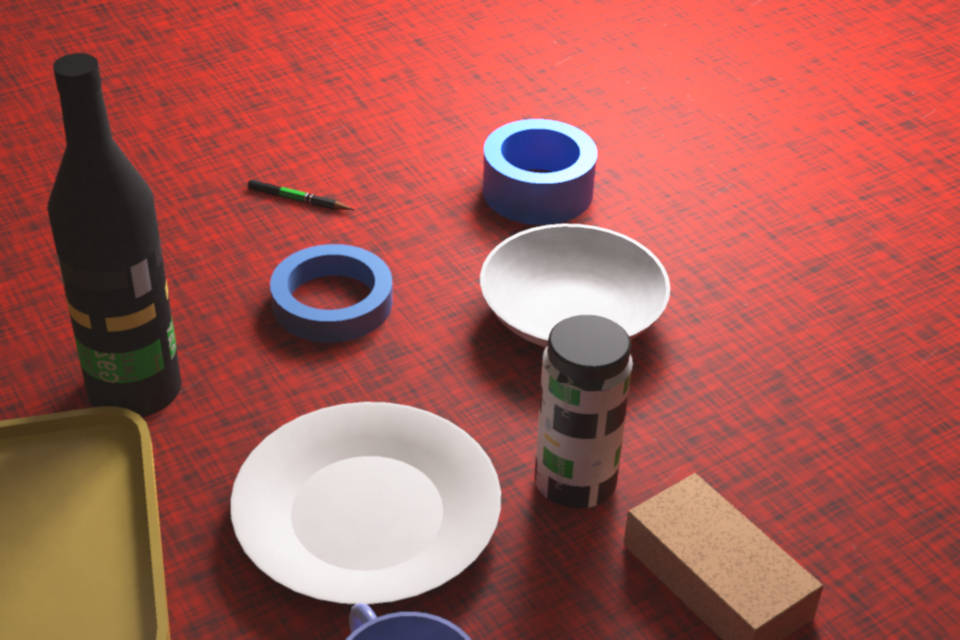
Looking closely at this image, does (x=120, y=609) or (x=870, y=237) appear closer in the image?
(x=120, y=609)

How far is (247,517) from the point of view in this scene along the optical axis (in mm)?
1042

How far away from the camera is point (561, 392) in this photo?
100.2cm

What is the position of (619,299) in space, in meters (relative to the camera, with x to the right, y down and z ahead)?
(0.123, -0.018, 1.260)

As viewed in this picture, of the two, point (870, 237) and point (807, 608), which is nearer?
point (807, 608)

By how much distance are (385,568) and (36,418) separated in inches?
12.15

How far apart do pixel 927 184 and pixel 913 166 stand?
0.104ft

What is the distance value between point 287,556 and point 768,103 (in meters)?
0.777

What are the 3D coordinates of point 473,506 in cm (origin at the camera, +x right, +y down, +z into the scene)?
(-0.5, 13.8, 106.1)

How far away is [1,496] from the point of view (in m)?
1.070

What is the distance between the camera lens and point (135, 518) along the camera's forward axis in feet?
3.468

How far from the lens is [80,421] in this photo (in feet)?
3.683

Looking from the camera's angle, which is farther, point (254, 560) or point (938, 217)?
point (938, 217)

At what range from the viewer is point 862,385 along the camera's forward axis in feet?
3.907

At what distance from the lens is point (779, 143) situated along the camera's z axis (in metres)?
1.463

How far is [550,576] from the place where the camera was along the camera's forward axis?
103.0 centimetres

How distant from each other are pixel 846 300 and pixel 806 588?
14.63 inches

